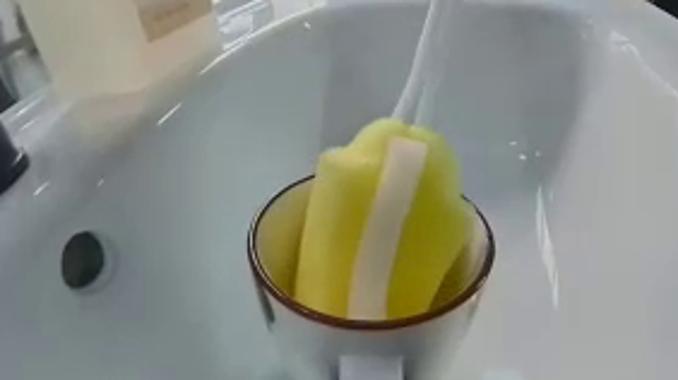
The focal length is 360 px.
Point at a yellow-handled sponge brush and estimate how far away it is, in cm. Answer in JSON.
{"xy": [385, 222], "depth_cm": 10.8}
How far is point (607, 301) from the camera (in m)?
0.159
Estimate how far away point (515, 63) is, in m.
0.259
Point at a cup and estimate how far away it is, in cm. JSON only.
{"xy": [371, 359], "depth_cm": 10.3}
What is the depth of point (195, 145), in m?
0.170
